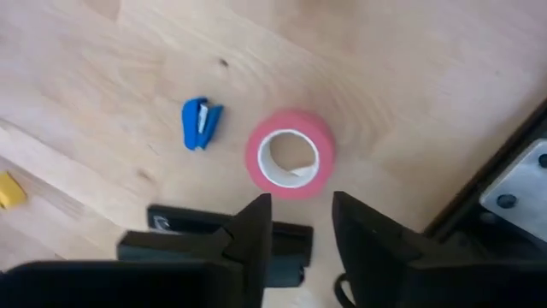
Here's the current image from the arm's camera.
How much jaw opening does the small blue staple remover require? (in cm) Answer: 2.6 cm
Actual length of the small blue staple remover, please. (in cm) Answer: 4.0 cm
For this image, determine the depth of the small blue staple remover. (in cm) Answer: 20.5 cm
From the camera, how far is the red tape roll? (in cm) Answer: 19.7 cm
